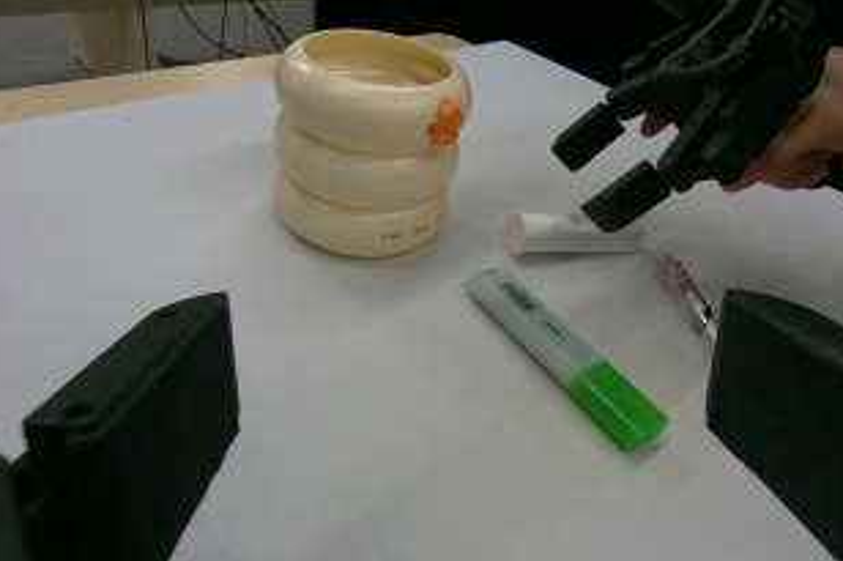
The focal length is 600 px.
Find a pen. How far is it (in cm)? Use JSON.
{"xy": [603, 392], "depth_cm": 26.5}
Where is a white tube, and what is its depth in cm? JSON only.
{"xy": [537, 231], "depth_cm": 35.1}
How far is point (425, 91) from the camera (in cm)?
28.2
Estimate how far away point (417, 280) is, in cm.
32.9
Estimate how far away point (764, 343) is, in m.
0.08
